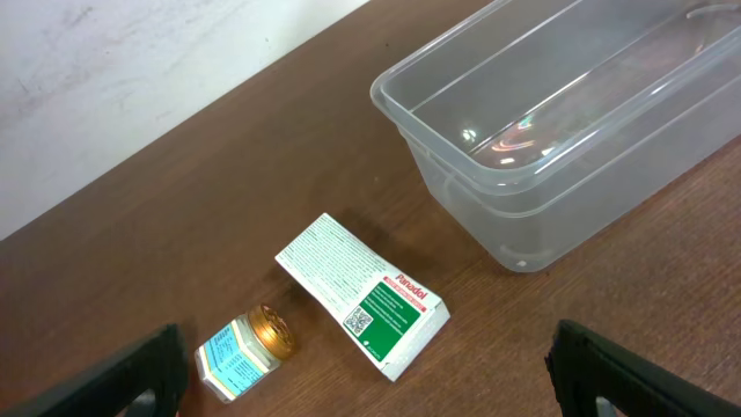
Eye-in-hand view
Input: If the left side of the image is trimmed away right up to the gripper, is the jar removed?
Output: Yes
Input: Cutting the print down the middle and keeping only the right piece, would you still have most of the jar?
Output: No
